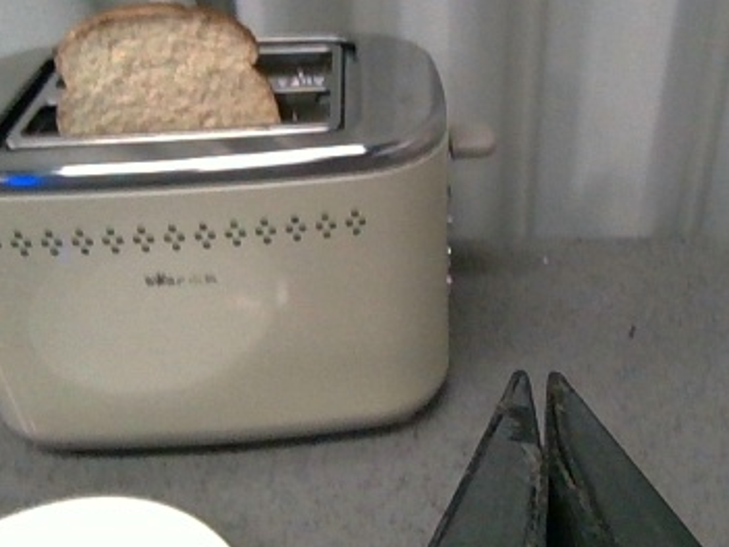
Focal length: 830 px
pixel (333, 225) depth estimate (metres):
0.375
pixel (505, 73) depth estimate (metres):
0.572
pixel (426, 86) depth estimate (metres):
0.407
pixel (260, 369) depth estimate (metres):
0.422
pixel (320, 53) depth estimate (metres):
0.453
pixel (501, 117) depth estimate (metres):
0.592
